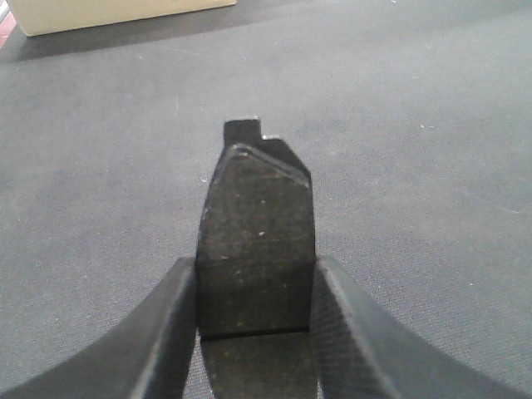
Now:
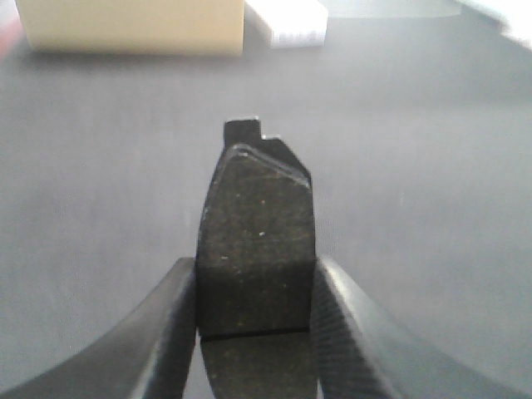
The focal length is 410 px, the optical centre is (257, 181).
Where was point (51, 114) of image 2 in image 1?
[53, 96]
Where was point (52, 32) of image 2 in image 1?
[42, 14]
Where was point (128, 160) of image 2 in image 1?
[136, 130]
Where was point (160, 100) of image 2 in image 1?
[159, 64]
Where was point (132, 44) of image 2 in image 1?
[124, 12]
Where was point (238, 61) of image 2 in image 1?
[235, 11]
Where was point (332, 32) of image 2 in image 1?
out of view
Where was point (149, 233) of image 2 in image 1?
[166, 198]
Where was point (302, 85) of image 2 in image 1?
[305, 23]
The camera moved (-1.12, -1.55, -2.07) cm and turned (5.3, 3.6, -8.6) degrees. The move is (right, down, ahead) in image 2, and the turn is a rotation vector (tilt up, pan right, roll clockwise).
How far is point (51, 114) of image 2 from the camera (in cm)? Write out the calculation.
Same point in image 1: (53, 96)
Lens distortion: small
Without the rotation = (53, 96) rotated by (-5.3, -3.6, 8.6) degrees = (37, 101)
Shift in x = 37 - 51 = -14 px
Pixels from centre = 37 - 257 = -220 px
Depth = (focal length · move right - pixels from centre · move ahead) / shift = (410 · (-1.12) - (-220) · (-2.07)) / (-14) = (-459.2 - 455.4) / (-14) = -914.6 / (-14) = 65.3 cm
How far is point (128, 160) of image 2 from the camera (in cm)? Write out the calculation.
Same point in image 1: (136, 130)
Lens distortion: small
Without the rotation = (136, 130) rotated by (-5.3, -3.6, 8.6) degrees = (115, 148)
Shift in x = 115 - 128 = -13 px
Pixels from centre = 115 - 257 = -142 px
Depth = (focal length · move right - pixels from centre · move ahead) / shift = (410 · (-1.12) - (-142) · (-2.07)) / (-13) = (-459.2 - 293.94) / (-13) = -753.14 / (-13) = 57.9 cm
